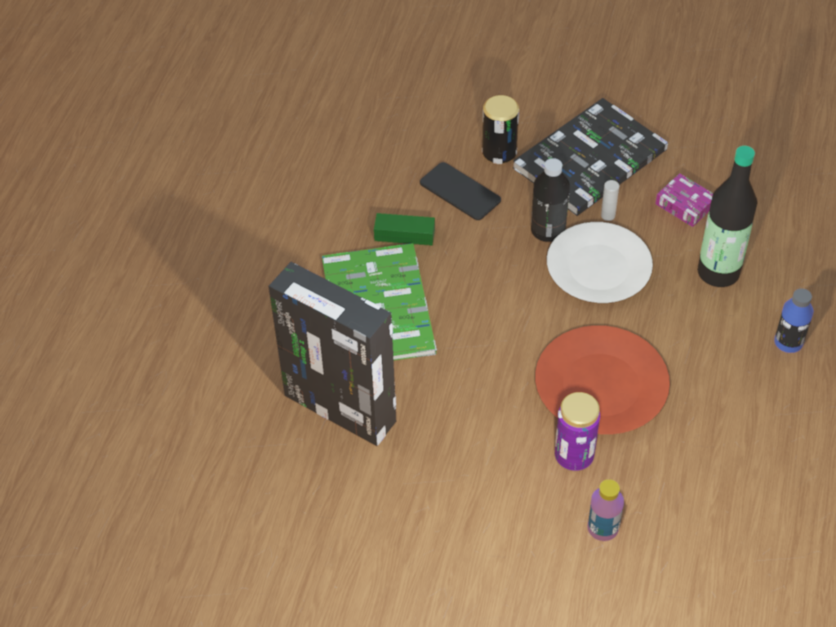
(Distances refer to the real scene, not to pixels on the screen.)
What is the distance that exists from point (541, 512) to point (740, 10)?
50.32 inches

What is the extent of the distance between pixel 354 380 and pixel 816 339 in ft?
2.688

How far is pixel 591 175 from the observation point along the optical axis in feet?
9.142

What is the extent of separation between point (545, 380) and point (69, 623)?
0.855 m

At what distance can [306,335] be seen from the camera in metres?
2.321

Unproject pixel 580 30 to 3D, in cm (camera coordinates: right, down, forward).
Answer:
(33.1, -57.8, 306.4)

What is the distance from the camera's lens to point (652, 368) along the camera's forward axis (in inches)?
99.21

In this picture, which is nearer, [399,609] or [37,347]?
[399,609]

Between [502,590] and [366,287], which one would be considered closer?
[502,590]

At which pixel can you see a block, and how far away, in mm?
(404, 229), 2694 mm

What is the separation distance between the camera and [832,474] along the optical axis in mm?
2403

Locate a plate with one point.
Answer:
(599, 262)

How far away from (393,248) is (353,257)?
74mm

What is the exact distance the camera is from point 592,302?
262.7 cm

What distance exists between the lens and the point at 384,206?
109.18 inches

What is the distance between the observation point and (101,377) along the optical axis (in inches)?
100.12

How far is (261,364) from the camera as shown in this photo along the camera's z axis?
2.555 meters

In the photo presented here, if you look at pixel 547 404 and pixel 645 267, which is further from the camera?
pixel 645 267

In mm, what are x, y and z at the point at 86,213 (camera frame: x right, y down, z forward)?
(-614, -185, 2774)
